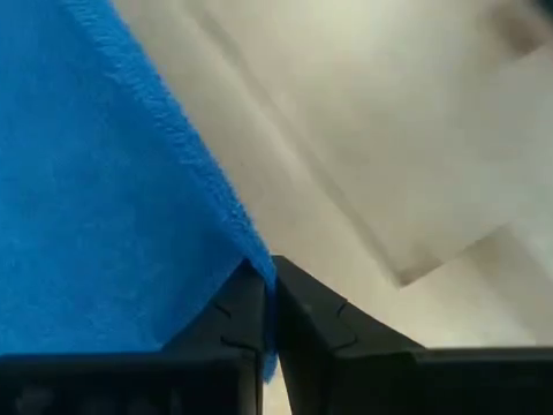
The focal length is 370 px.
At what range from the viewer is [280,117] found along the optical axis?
151 mm

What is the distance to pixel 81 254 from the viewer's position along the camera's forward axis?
15.7cm

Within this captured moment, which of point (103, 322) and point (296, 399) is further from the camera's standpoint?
point (103, 322)

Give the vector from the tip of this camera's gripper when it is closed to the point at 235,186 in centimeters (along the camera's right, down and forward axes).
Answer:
(-1.6, -2.7, 4.4)

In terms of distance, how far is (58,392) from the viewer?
1.29 inches

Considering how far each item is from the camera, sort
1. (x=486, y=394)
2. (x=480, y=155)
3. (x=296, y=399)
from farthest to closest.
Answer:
(x=480, y=155)
(x=296, y=399)
(x=486, y=394)

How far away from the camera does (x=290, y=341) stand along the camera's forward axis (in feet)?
0.271

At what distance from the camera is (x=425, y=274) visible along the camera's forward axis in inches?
5.74

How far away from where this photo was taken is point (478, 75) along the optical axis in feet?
0.464

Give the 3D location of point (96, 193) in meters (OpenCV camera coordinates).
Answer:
(-0.077, -0.006, 0.154)

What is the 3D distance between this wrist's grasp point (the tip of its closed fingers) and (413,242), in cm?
6.3

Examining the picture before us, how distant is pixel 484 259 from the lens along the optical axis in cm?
14.3

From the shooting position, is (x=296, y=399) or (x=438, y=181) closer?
(x=296, y=399)

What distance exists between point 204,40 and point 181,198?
0.067 meters

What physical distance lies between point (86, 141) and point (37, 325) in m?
0.088

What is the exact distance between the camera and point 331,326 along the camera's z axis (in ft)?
0.215

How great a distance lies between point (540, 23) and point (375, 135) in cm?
6.5

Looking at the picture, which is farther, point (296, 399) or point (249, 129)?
point (249, 129)

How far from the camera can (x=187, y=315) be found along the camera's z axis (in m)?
0.150

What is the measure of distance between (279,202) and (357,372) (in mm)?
103

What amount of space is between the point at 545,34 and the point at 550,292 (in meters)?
0.090

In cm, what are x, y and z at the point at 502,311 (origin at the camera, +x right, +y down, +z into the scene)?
(8.1, 3.7, 14.3)

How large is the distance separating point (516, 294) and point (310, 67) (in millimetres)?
112

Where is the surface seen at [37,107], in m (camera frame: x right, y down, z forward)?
(-0.105, -0.044, 0.155)

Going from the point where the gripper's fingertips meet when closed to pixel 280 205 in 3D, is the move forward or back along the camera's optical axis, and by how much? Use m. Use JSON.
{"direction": "forward", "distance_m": 0.042}

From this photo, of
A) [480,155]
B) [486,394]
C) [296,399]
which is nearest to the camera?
[486,394]

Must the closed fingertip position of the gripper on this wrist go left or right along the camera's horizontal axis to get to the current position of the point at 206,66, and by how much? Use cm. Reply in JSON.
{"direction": "left", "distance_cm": 2.8}
